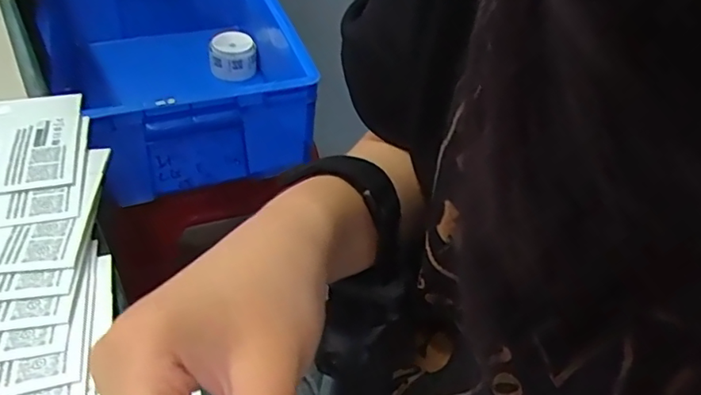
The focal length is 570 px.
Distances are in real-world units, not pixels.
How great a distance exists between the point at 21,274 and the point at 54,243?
0.87 inches

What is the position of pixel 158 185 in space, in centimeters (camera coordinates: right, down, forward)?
(-23.7, -1.4, 70.1)

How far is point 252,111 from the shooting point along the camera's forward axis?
2.163 ft

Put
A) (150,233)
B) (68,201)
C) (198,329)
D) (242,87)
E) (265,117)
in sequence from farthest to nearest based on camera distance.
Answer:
(242,87) > (150,233) > (265,117) > (68,201) > (198,329)

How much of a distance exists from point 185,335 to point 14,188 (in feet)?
0.727

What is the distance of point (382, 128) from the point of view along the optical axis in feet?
0.973

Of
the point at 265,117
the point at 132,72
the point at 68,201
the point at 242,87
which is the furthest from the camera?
the point at 132,72

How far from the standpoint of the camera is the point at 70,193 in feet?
1.049

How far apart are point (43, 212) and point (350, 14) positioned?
0.644ft

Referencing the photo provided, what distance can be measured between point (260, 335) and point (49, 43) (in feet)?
3.064

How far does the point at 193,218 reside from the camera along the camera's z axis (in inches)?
31.00

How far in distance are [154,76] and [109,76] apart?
0.077m

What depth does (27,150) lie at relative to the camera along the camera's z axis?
1.123 ft

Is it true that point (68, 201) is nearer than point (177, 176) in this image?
Yes

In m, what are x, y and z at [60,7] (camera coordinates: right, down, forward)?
(-0.459, -0.300, 0.901)

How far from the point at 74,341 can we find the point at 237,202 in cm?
55.5

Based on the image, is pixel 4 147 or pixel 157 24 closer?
pixel 4 147

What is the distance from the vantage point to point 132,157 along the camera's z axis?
647 millimetres

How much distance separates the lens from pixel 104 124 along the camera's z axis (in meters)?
0.603

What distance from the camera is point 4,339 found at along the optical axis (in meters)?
0.249

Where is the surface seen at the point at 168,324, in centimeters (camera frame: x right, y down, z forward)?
(-4.9, 3.4, 15.3)

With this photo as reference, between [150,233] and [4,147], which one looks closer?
[4,147]

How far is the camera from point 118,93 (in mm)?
1019
